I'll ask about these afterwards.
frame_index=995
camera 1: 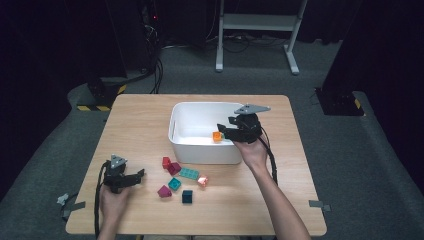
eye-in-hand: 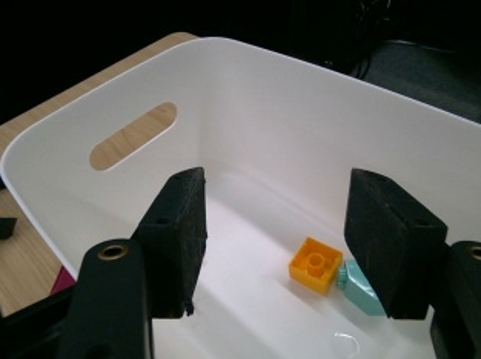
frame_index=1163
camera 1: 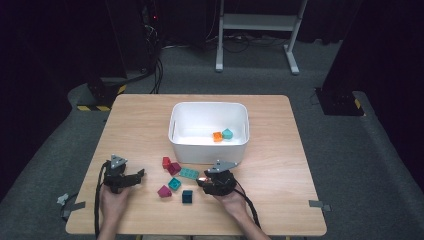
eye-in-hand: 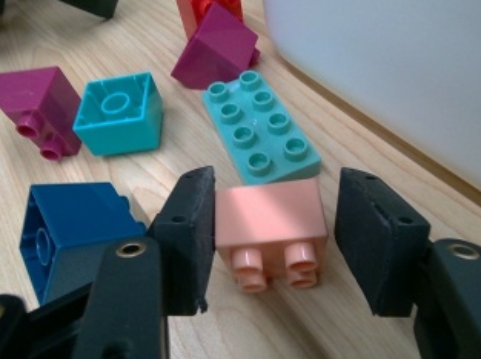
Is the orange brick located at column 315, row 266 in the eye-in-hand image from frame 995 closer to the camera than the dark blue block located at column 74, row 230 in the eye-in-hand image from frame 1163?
no

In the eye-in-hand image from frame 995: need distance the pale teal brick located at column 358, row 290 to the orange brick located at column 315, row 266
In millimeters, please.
about 42 mm

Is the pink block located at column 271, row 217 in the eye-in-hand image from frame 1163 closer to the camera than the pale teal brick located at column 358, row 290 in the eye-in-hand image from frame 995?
yes

